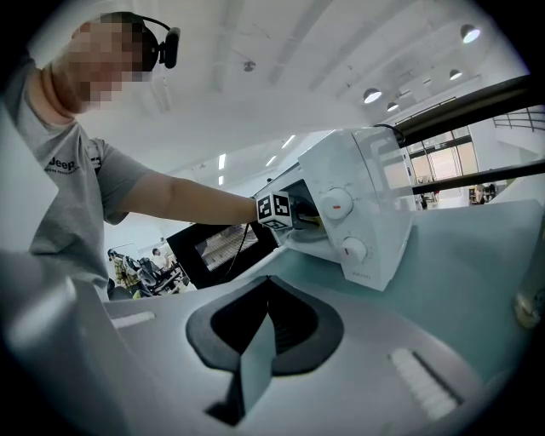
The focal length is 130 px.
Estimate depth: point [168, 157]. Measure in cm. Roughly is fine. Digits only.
189
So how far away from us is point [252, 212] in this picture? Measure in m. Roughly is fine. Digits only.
0.34
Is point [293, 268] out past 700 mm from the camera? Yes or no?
No
